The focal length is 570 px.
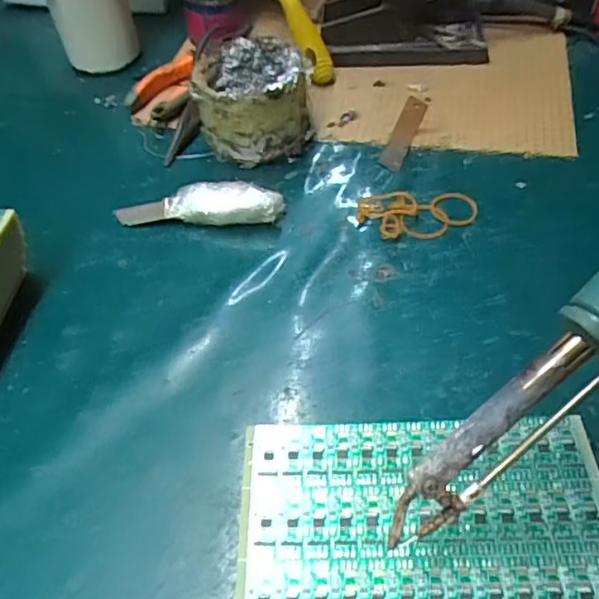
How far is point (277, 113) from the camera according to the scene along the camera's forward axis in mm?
412

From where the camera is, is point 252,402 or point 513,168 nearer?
point 252,402

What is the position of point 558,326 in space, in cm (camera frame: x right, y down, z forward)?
(14.6, 1.5, 32.4)

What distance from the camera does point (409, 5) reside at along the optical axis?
19.12 inches

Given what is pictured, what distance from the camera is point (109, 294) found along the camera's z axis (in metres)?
0.36

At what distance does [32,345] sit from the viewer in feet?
1.14

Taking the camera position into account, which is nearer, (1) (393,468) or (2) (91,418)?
(1) (393,468)

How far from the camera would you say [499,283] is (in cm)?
35.0

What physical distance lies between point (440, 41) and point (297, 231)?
252mm

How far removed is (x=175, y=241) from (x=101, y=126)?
0.17 m

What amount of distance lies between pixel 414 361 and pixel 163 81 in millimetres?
346

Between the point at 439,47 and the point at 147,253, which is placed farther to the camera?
the point at 439,47

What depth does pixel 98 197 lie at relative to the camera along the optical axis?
0.43 metres

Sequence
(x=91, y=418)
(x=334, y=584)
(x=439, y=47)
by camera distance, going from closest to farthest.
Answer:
(x=334, y=584) → (x=91, y=418) → (x=439, y=47)

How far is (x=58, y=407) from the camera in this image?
0.31 metres

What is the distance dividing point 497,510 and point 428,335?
102 millimetres

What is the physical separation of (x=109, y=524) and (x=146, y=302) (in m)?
0.14

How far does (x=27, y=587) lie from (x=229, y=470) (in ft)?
0.33

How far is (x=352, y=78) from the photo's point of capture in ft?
1.66

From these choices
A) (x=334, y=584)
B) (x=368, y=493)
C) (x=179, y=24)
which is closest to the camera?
(x=334, y=584)

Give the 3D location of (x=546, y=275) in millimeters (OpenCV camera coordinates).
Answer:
(152, -15, 354)

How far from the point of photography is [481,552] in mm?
248

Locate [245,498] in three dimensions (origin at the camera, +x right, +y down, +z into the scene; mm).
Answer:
(-25, 94, 270)
